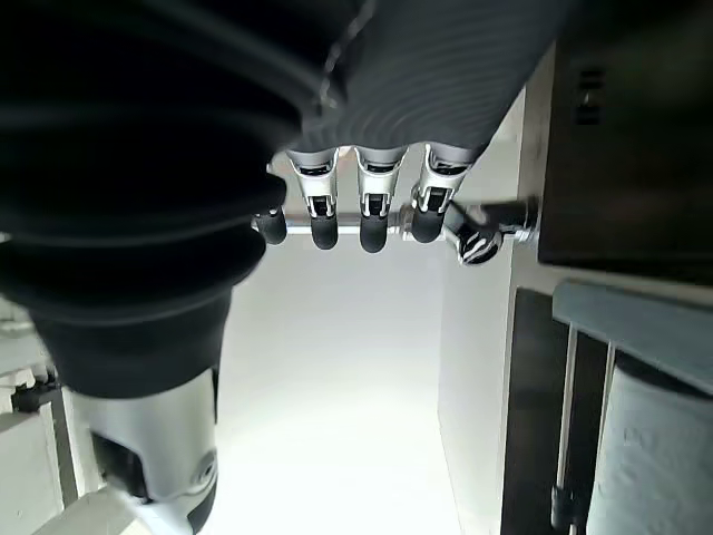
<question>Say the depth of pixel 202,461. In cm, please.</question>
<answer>Around 7.4 cm.</answer>
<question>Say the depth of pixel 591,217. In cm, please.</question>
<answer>Around 30.1 cm.</answer>
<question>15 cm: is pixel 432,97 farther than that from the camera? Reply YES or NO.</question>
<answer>NO.</answer>
